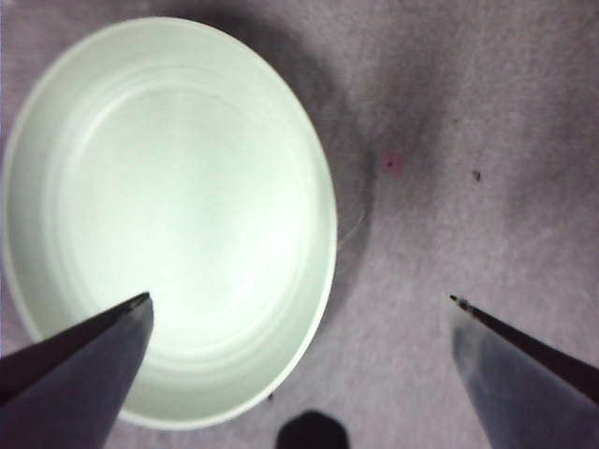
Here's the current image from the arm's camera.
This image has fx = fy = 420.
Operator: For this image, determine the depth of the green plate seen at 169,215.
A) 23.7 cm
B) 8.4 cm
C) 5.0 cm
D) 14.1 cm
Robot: A
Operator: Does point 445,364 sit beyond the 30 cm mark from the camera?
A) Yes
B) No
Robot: B
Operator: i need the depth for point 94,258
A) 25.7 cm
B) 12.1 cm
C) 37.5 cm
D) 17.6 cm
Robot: A
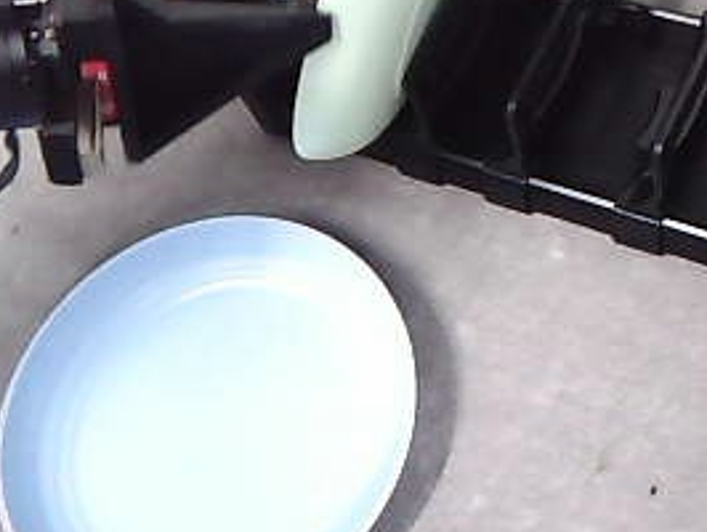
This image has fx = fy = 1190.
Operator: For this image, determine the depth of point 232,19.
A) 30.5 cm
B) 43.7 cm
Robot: B
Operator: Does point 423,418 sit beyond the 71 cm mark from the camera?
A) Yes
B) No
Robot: B
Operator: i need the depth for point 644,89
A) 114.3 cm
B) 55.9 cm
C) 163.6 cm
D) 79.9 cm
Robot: B
